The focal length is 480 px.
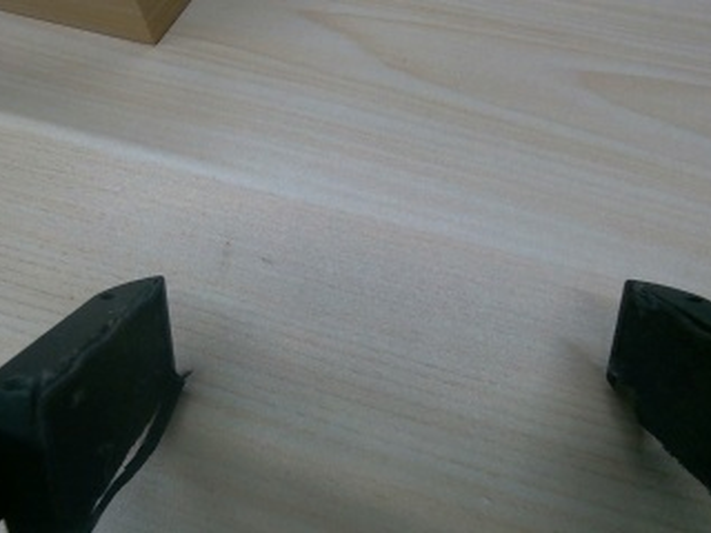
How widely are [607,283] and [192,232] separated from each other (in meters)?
0.10

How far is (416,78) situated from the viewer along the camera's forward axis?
0.14 meters

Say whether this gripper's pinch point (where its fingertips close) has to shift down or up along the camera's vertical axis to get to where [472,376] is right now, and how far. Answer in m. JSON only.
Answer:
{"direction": "down", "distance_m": 0.017}

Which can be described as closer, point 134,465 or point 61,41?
point 134,465

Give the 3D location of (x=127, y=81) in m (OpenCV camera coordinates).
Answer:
(-0.067, -0.055, 0.140)

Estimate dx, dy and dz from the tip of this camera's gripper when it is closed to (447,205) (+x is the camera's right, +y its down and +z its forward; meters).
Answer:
(0.016, -0.022, 0.010)

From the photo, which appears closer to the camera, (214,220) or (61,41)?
(214,220)

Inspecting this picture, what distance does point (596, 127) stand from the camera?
0.14 m

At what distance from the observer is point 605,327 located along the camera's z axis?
109 mm

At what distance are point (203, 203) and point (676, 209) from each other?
0.12m

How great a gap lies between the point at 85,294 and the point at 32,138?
0.173ft

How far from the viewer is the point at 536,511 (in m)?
0.09

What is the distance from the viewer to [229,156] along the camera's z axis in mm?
128

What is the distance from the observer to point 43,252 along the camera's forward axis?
0.12 metres

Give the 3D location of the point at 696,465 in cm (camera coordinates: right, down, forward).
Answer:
(5.0, 2.9, 7.2)

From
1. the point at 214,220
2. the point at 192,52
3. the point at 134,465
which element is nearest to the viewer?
the point at 134,465

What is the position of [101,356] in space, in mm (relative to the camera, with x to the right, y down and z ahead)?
(-34, 12, 63)

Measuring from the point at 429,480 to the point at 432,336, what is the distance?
3.0cm

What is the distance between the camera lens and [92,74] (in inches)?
5.56

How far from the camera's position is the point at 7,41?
14.7 cm

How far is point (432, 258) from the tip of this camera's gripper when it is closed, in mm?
14

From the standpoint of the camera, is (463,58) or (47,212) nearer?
(47,212)

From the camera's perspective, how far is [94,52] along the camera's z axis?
5.72 inches

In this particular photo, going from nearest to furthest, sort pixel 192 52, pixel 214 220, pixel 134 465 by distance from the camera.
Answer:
pixel 134 465, pixel 214 220, pixel 192 52

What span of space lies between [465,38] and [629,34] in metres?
0.05

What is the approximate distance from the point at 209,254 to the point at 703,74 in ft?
0.50

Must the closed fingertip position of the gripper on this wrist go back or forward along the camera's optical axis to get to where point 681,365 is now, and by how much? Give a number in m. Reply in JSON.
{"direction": "back", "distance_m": 0.040}
